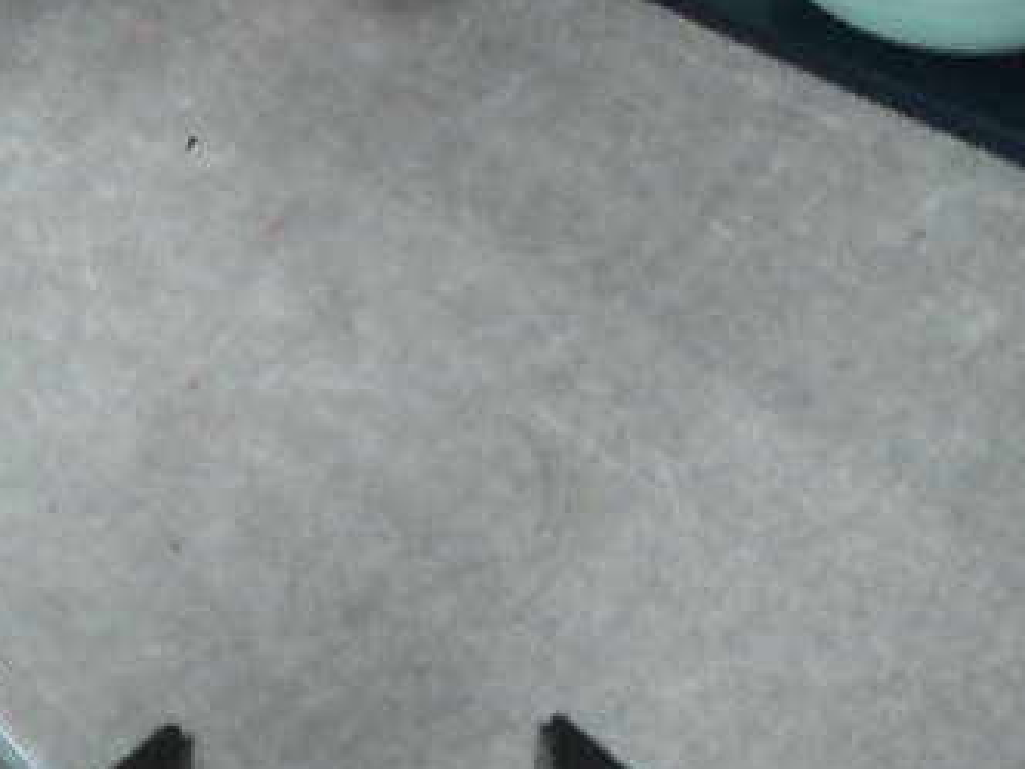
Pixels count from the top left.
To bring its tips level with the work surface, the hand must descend 18cm.
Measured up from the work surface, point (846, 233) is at 0cm.
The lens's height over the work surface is 30cm.
